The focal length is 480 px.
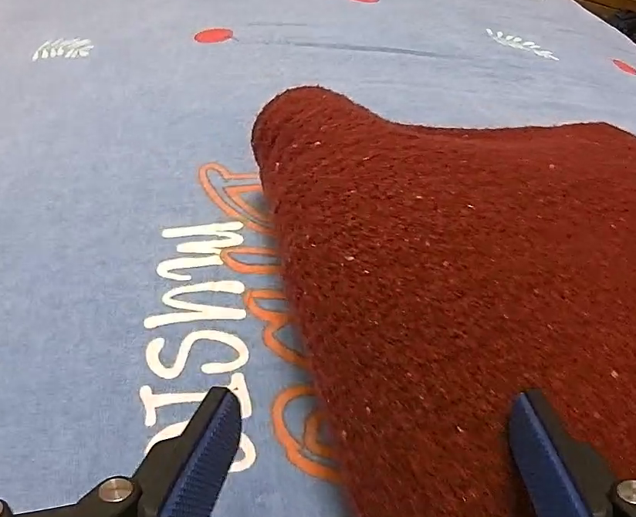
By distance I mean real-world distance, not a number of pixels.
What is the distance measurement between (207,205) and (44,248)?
10.9cm

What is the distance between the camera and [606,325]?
0.477 ft

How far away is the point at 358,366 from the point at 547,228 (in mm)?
99

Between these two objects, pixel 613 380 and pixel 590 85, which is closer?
pixel 613 380

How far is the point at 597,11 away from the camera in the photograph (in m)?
1.288

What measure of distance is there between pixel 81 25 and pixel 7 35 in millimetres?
138

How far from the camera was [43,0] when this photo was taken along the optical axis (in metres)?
0.618

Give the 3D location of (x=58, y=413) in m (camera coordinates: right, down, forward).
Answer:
(-0.126, 0.072, 0.194)

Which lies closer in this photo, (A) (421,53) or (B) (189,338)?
(B) (189,338)

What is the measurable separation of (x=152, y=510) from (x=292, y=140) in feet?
0.598

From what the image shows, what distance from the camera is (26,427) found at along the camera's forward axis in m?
0.188

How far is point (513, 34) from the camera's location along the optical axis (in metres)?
0.559

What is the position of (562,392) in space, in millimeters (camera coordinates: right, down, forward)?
(75, 42, 129)

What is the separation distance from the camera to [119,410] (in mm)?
191

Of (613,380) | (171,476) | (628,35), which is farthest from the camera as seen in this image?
(628,35)

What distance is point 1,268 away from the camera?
0.823 ft

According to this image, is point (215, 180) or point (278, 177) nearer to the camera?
point (278, 177)

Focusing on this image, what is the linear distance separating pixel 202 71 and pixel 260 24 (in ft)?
0.442

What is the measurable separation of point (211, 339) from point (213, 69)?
0.964ft

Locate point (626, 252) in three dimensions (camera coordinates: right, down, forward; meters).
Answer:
(0.130, -0.003, 0.171)

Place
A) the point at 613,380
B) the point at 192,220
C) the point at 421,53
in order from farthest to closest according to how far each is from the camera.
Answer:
the point at 421,53, the point at 192,220, the point at 613,380

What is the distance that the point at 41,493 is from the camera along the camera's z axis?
0.168m

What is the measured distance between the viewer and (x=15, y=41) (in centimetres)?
49.9
